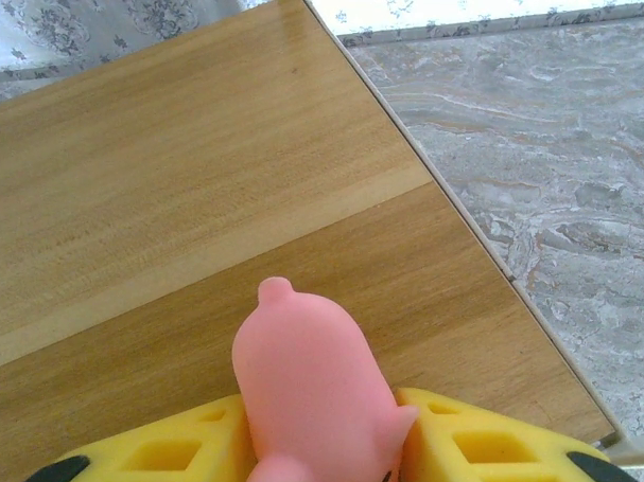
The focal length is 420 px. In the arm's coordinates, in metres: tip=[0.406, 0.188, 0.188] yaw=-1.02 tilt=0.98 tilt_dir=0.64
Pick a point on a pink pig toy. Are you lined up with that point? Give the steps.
Pink pig toy: at (329, 426)
Spot straight below the gripper: (327, 411)
Error right in the picture ≈ 0.004 m
Error up in the picture ≈ -0.006 m
Picture right, in the arm's axes = (cos(yaw), sin(yaw)) = (cos(-1.02), sin(-1.02)) = (0.523, -0.852)
Picture up, in the arm's axes = (-sin(yaw), cos(yaw)) = (0.852, 0.523)
Move = error right × picture right + error up × picture up = 0.004 × (0.523, -0.852) + (-0.006) × (0.852, 0.523) = (-0.003, -0.007) m
New position = tip + move = (0.406, 0.188) + (-0.003, -0.007) = (0.403, 0.181) m
Length of the move = √((-0.003)² + (-0.007)²) = 0.008 m
Lined up (within 0.02 m)? 0.008 < 0.02, so yes
